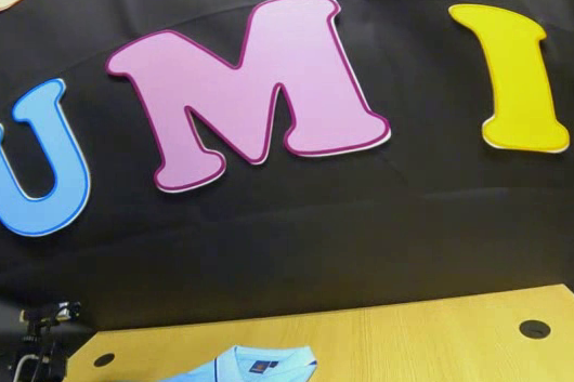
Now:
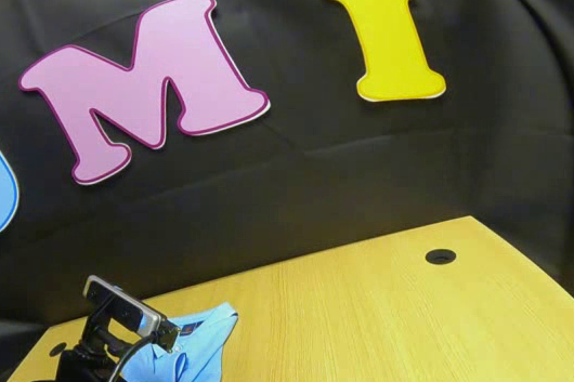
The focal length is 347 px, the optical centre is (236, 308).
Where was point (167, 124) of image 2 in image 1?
[272, 138]
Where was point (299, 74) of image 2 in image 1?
[423, 104]
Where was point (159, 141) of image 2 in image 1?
[260, 155]
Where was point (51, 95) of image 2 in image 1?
[142, 84]
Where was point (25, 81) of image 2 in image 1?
[114, 64]
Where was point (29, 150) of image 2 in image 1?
[108, 143]
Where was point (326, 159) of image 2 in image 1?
[437, 204]
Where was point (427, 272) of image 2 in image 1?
[520, 345]
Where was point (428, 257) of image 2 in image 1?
[522, 327]
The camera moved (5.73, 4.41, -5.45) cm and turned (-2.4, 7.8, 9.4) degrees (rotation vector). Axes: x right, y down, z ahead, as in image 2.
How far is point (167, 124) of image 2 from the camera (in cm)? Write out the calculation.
Match in image 1: (272, 138)
Lens distortion: too large to triangulate
Depth ~ 48.8 cm
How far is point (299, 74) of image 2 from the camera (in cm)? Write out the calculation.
Match in image 1: (423, 104)
Lens distortion: too large to triangulate
Depth ~ 42.5 cm
